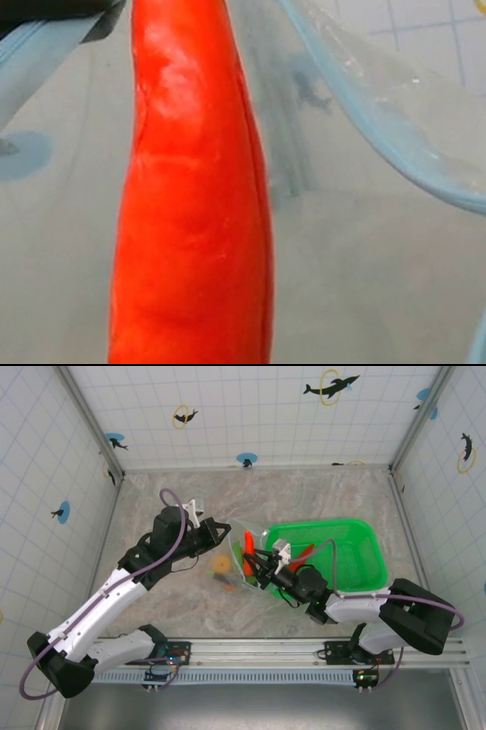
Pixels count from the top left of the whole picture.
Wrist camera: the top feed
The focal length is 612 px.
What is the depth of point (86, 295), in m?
0.74
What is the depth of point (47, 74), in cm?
12.3
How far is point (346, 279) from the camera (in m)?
0.58
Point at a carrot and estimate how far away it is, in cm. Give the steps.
Location: (187, 223)
Opposite edges: (114, 254), (273, 261)
Apparent span = √((273 - 114)² + (261 - 254)²) = 159 px
Physical span ≈ 2.1 cm
Depth = focal length · physical span / apparent span = 612 · 2.1 / 159 = 8.1 cm
